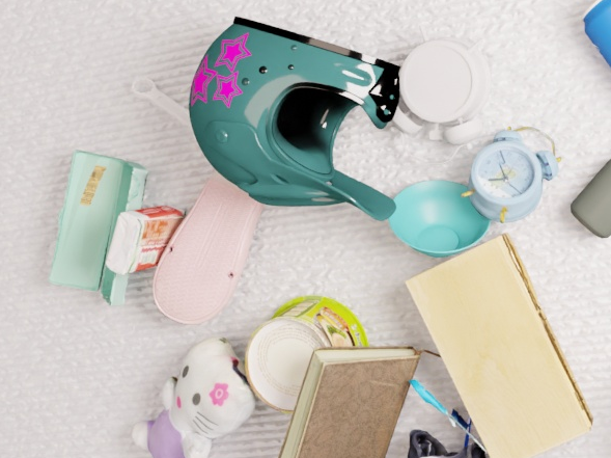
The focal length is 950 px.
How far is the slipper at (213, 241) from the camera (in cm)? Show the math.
Edges: (244, 192), (172, 320)
Actual span parallel to the image plane: about 18.9 cm
Span in the image = sqrt((244 - 172)^2 + (320 - 192)^2) = 147 px
Depth = focal length * actual span / span in the image = 950 * 18.9 / 147 = 122.1 cm
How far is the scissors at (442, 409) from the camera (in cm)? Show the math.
Edges: (409, 383), (482, 444)
Actual span parallel to the image plane: about 11.2 cm
Span in the image = sqrt((482 - 409)^2 + (444 - 383)^2) = 95 px
Depth = focal length * actual span / span in the image = 950 * 11.2 / 95 = 112.0 cm
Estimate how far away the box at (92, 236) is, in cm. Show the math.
Edges: (111, 157), (85, 290)
Actual span parallel to the image plane: about 17.8 cm
Span in the image = sqrt((111 - 85)^2 + (290 - 157)^2) = 136 px
Depth = focal length * actual span / span in the image = 950 * 17.8 / 136 = 124.3 cm
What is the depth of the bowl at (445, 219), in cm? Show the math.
Edges: (388, 220), (490, 220)
Actual span parallel to the image plane: about 12.2 cm
Span in the image = 490 - 388 = 102 px
Depth = focal length * actual span / span in the image = 950 * 12.2 / 102 = 113.6 cm
